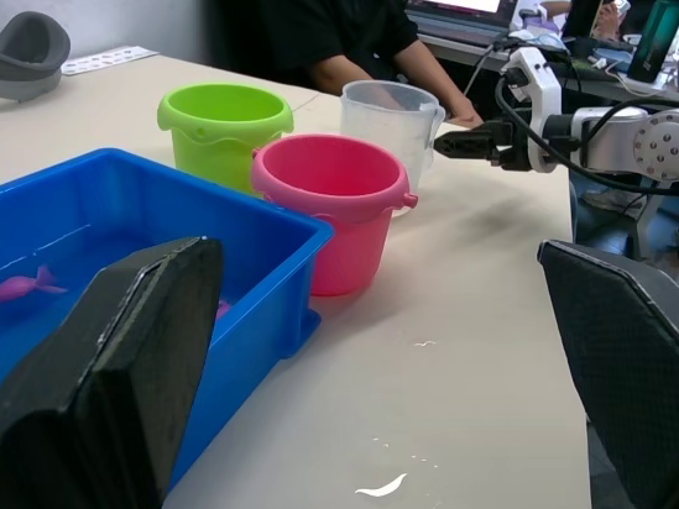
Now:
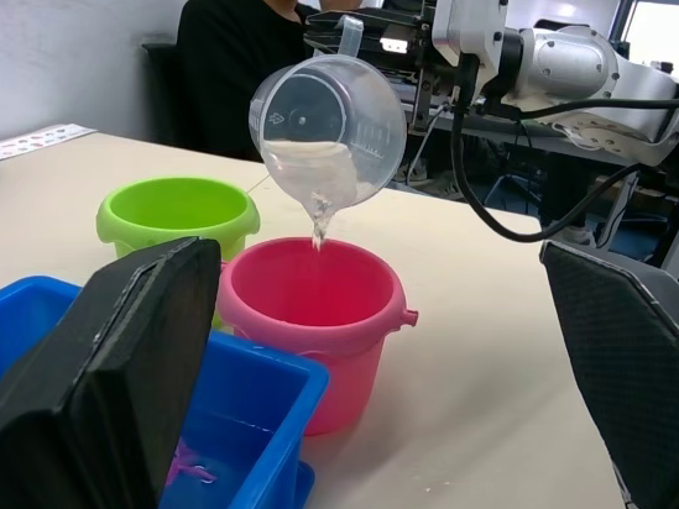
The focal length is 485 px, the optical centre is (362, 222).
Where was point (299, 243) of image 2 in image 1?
[324, 139]
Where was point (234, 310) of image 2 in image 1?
[263, 181]
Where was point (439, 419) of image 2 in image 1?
[436, 297]
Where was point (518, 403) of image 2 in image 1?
[510, 294]
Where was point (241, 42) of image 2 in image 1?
out of view
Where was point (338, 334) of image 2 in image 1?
[345, 202]
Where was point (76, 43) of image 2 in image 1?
out of view
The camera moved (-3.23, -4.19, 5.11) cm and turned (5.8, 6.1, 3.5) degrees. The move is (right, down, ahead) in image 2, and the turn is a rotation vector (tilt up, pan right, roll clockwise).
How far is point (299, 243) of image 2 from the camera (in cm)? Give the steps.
Same point in image 1: (324, 139)
Lens distortion: small
Without the rotation = (324, 139) rotated by (-5.8, -6.1, -3.5) degrees = (269, 192)
Parallax in y = 192 - 243 = -51 px
Pixels from centre = 192 - 222 = -30 px
Depth = (focal length * move down - pixels from centre * move ahead) / parallax = (485 * (-4.19) - (-30) * 5.11) / (-51) = (-2032.15 - (-153.3)) / (-51) = -1878.85 / (-51) = 36.8 cm
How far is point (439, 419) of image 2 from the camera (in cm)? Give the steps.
Same point in image 1: (436, 297)
Lens distortion: small
Without the rotation = (436, 297) rotated by (-5.8, -6.1, -3.5) degrees = (391, 344)
Parallax in y = 344 - 419 = -75 px
Pixels from centre = 344 - 222 = 122 px
Depth = (focal length * move down - pixels from centre * move ahead) / parallax = (485 * (-4.19) - 122 * 5.11) / (-75) = (-2032.15 - 623.42) / (-75) = -2655.57 / (-75) = 35.4 cm
